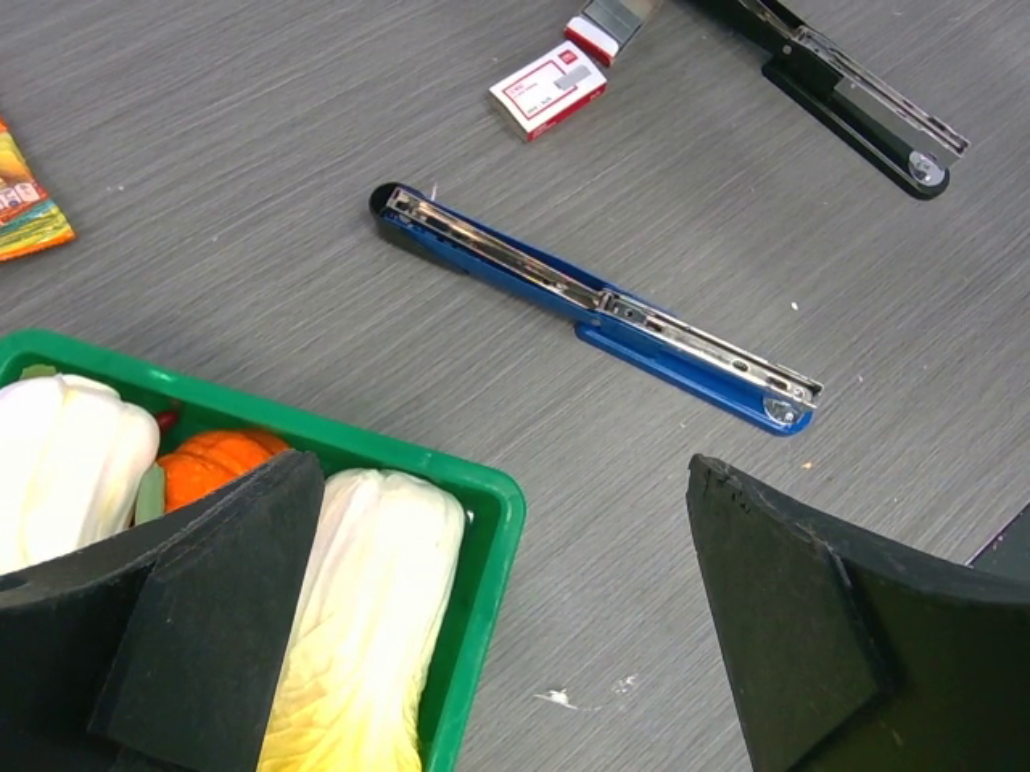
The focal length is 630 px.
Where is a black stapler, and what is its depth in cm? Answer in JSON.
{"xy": [898, 137], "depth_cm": 42.7}
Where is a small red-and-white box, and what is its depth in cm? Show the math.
Position in the image: (564, 81)
Edges: (532, 62), (567, 116)
Size in pixels = sqrt((567 - 532)^2 + (116 - 62)^2) = 64 px
Physical size ≈ 4.2 cm
Depth = focal length * physical size / size in pixels = 630 * 4.2 / 64 = 41.3 cm
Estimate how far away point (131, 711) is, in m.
0.075
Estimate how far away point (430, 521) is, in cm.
27.5
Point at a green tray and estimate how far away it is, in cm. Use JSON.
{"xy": [210, 406], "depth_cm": 27.9}
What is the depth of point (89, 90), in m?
0.365
